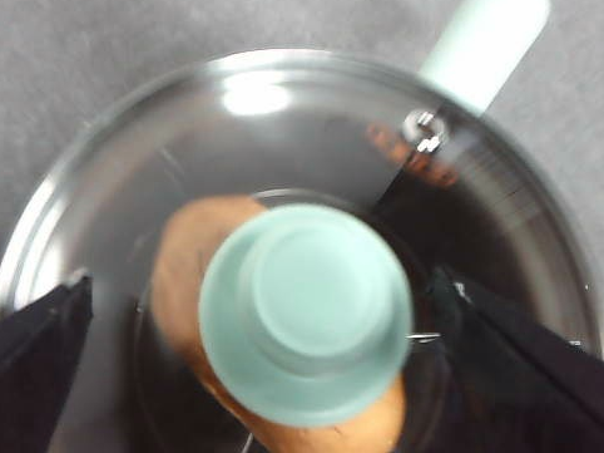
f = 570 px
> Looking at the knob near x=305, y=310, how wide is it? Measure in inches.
roughly 1.9in
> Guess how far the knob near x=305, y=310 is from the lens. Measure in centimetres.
roughly 11.2cm
